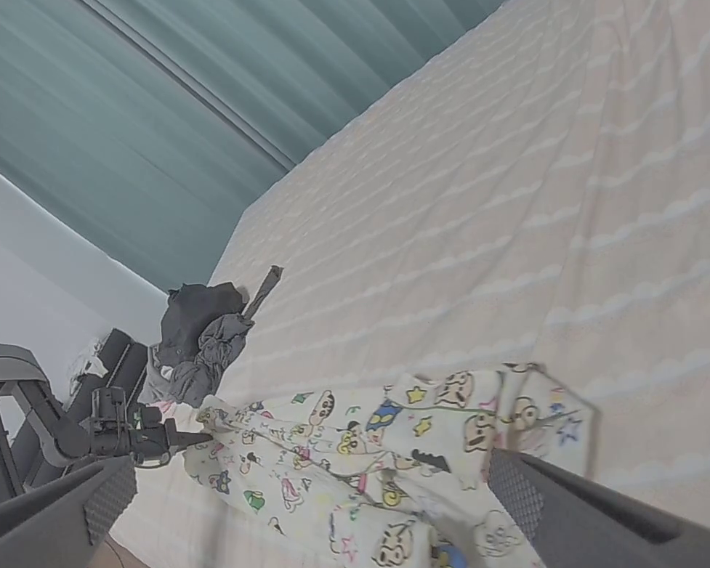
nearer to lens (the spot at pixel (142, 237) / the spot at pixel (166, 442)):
The spot at pixel (166, 442)
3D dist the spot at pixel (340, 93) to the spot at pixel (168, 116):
0.88 m
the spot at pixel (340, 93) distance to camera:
1.55 m
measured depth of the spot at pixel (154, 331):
2.50 m
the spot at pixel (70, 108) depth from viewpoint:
1.58 m
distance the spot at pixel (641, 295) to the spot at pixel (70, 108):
2.43 m
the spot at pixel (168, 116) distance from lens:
1.64 m
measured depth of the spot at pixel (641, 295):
0.30 m
